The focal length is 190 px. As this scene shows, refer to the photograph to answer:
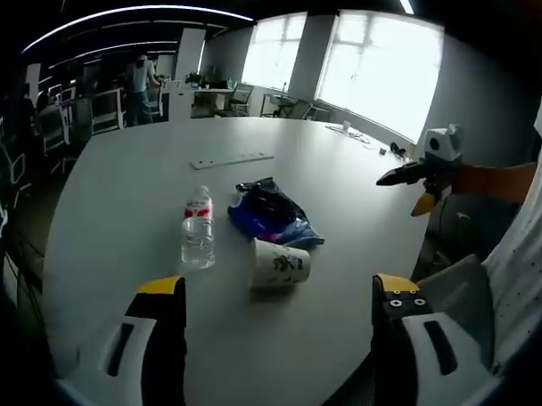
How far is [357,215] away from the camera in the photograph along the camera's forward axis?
1.536ft

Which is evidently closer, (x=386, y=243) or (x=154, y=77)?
(x=386, y=243)

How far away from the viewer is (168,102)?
2.38m

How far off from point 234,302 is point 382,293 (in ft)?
0.69

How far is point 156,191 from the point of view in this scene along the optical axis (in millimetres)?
385

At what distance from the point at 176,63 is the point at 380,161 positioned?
5.96 meters

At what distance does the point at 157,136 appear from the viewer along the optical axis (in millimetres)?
660

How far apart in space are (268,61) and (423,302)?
4405 millimetres

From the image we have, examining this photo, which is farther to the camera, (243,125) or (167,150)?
(243,125)

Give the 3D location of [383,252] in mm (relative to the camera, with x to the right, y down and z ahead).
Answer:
(257, 116, 365)

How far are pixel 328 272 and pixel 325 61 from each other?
3.17 m

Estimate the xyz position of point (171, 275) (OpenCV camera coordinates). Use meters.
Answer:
(-0.152, 0.111, 0.242)

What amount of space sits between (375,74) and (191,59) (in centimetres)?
520.9

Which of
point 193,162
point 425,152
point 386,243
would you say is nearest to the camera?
point 425,152

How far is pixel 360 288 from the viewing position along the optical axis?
0.925 feet

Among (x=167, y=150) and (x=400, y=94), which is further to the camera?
(x=400, y=94)

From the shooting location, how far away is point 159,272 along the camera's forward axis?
0.780 ft

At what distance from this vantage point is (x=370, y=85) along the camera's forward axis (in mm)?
1931

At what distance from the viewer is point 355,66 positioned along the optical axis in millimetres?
1975

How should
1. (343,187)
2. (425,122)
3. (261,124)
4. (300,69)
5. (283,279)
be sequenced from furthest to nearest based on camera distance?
(300,69) > (425,122) > (261,124) > (343,187) > (283,279)

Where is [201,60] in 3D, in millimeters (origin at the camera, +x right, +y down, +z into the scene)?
(-2363, -4656, 4584)

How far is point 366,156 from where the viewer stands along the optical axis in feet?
3.27

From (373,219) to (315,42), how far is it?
129.23 inches
